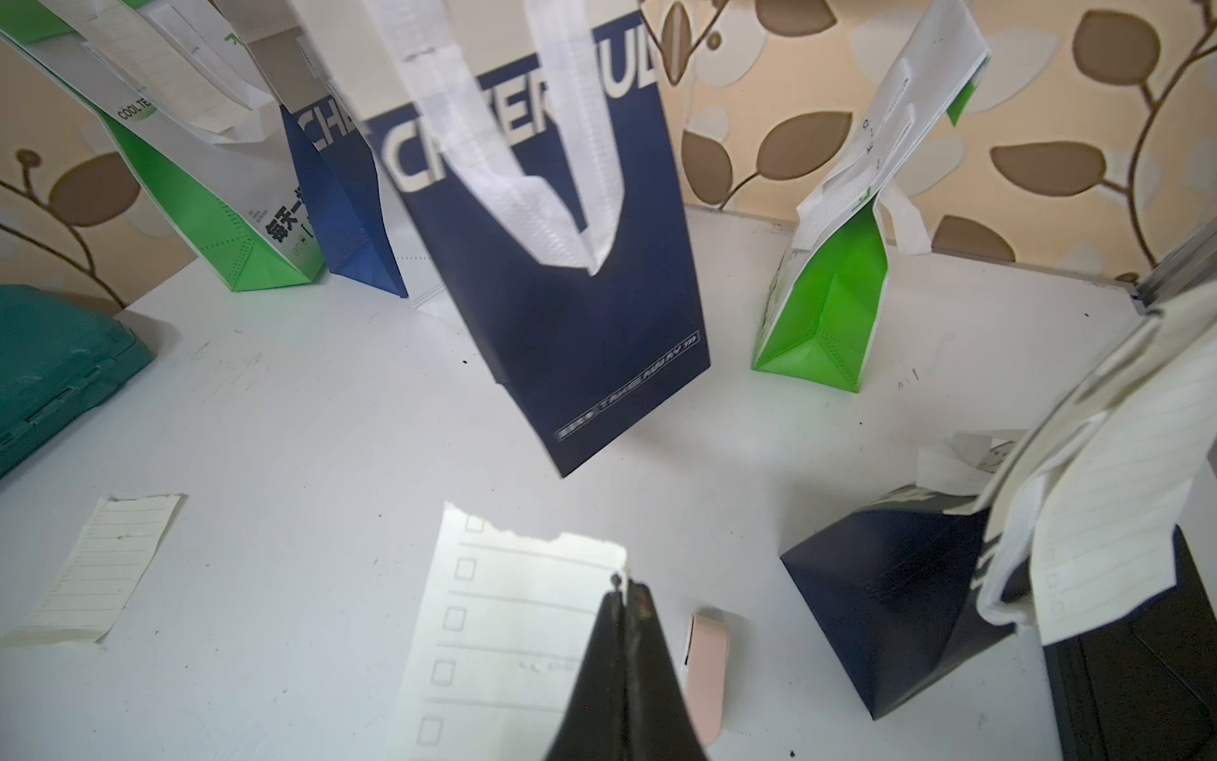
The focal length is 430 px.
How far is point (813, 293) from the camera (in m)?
0.356
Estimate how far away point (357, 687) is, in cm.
28.8
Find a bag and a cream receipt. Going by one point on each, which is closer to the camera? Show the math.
Bag: pixel (565, 290), depth ≈ 23.0 cm
Cream receipt: pixel (502, 632), depth ≈ 11.9 cm
Compare the depths: 11.9 < 23.0
Closer: cream receipt
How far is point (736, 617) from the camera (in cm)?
30.5
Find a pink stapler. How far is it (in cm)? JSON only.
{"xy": [708, 664], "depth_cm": 28.9}
